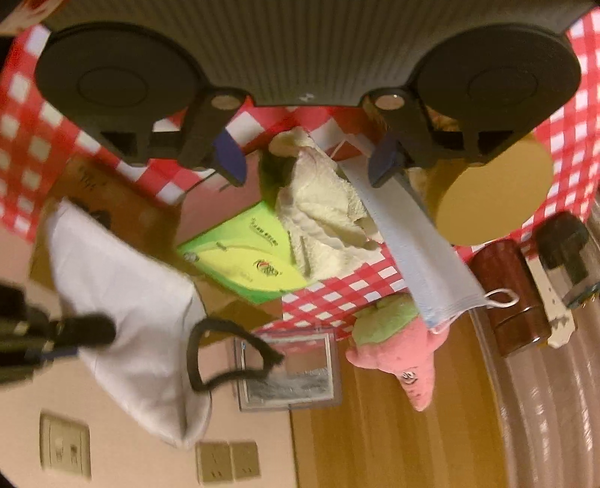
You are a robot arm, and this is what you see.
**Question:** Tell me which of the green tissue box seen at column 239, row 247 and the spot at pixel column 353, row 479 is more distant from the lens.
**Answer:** the spot at pixel column 353, row 479

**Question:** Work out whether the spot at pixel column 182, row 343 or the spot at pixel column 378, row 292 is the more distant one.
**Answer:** the spot at pixel column 378, row 292

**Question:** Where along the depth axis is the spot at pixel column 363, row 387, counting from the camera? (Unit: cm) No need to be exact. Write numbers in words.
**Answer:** sixty-one centimetres

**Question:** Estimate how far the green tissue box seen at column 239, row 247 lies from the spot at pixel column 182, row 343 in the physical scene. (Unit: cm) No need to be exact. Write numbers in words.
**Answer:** nine centimetres

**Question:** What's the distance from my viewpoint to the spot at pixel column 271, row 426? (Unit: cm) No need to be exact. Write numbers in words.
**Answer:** sixty centimetres

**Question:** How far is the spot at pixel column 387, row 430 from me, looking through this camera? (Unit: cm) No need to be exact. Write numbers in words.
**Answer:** fifty-two centimetres

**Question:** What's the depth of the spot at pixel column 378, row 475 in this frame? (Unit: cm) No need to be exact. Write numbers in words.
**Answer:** forty-seven centimetres

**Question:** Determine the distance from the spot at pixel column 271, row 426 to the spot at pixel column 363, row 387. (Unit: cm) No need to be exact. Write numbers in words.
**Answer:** twenty-five centimetres

